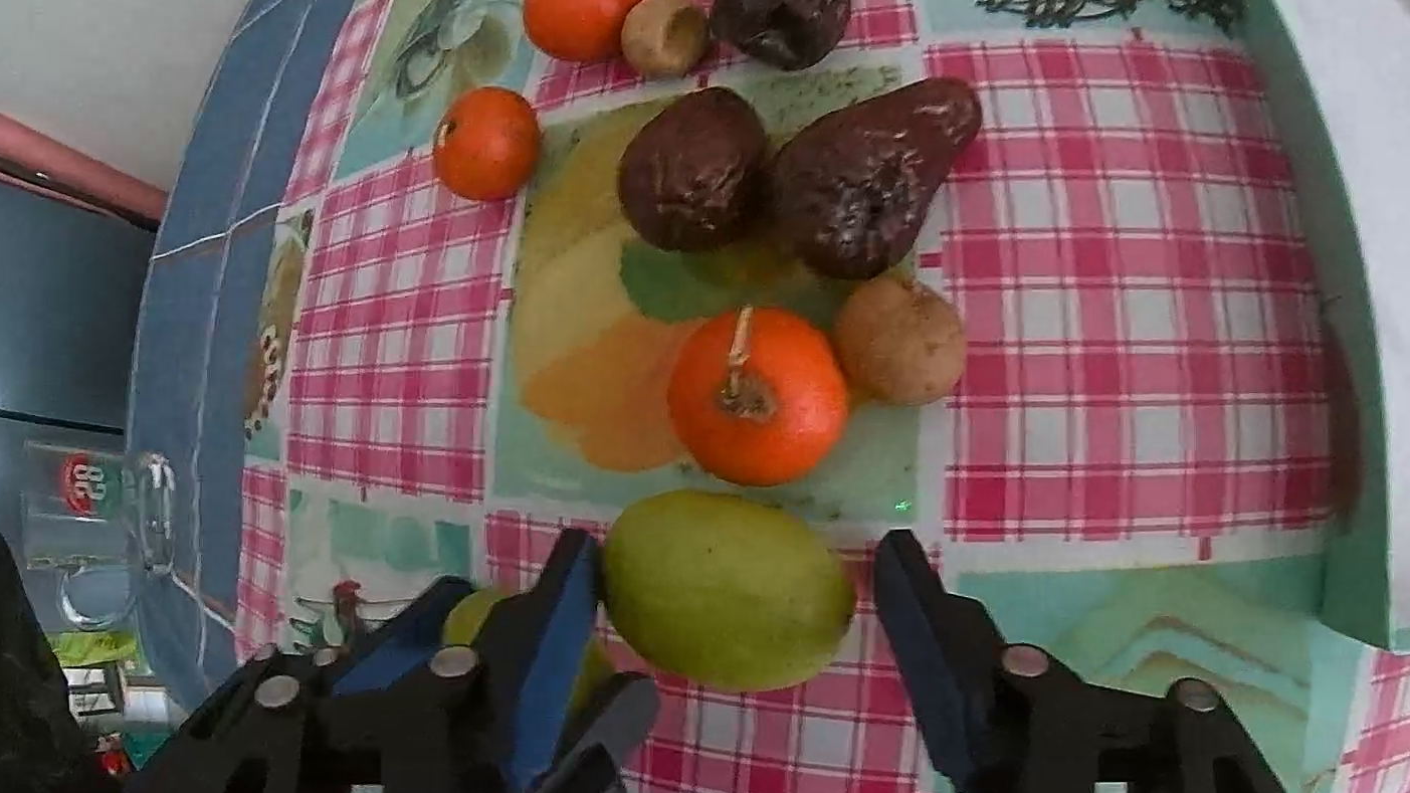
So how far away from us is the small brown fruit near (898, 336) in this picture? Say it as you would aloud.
Eleven centimetres.

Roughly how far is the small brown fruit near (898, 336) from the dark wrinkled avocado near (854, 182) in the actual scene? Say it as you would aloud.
Three centimetres.

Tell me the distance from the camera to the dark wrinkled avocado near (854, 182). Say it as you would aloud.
Eleven centimetres.

